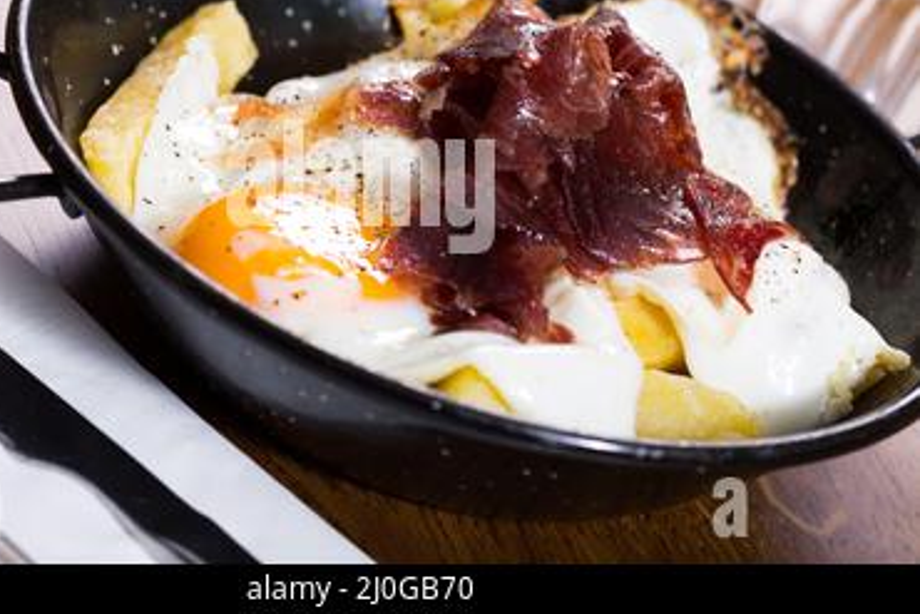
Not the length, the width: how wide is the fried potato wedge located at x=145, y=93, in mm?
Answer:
roughly 18 millimetres
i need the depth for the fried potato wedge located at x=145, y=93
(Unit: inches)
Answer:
roughly 16.7 inches
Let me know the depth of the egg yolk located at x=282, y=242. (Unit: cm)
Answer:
roughly 38.2 centimetres
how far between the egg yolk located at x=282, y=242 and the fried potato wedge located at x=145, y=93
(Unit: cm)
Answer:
roughly 5.8 centimetres
